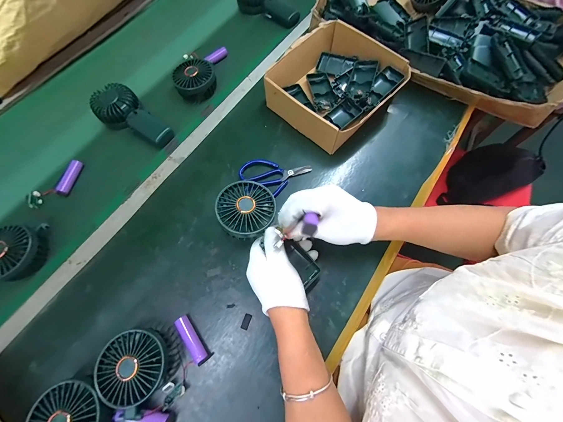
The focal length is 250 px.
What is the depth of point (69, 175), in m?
0.461
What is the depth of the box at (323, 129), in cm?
47.8
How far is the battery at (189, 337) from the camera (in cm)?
35.6
